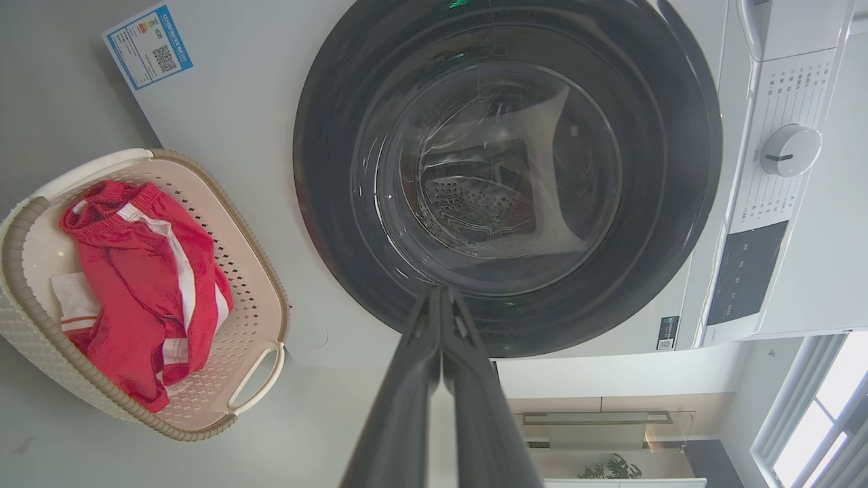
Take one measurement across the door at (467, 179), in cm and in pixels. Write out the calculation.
Real span ≈ 41.4 cm
Opposite edges: (295, 179), (717, 179)
Span in the image = 717 - 295 = 422 px
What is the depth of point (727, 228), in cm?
35.4
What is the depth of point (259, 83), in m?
0.342
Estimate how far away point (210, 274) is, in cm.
38.3
